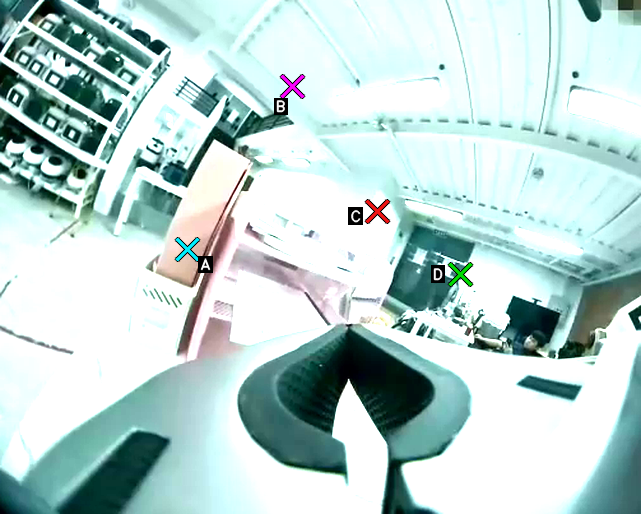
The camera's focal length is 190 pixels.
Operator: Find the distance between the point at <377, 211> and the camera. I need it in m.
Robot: roughly 3.58 meters
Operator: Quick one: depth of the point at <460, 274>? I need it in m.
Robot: roughly 3.54 meters
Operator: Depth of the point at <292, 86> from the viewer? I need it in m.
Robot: roughly 2.22 meters
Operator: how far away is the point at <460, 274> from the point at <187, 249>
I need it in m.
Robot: roughly 4.61 meters
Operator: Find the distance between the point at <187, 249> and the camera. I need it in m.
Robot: roughly 0.24 meters
